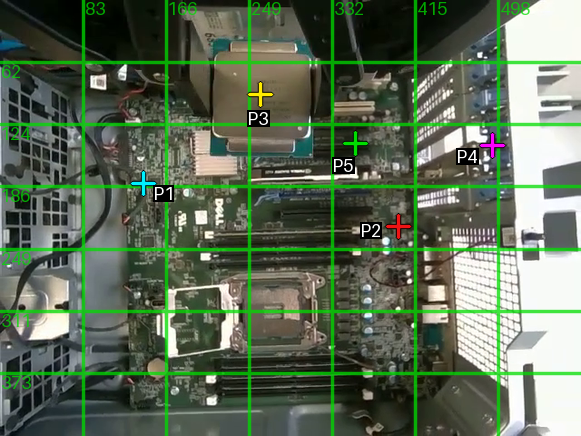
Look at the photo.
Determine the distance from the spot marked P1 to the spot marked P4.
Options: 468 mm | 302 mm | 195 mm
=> 302 mm
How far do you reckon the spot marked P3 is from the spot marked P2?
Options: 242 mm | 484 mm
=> 242 mm
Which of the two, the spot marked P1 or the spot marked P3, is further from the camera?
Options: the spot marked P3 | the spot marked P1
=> the spot marked P1
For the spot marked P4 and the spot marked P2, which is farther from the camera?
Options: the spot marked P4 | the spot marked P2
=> the spot marked P2
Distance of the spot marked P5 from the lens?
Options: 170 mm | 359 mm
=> 359 mm
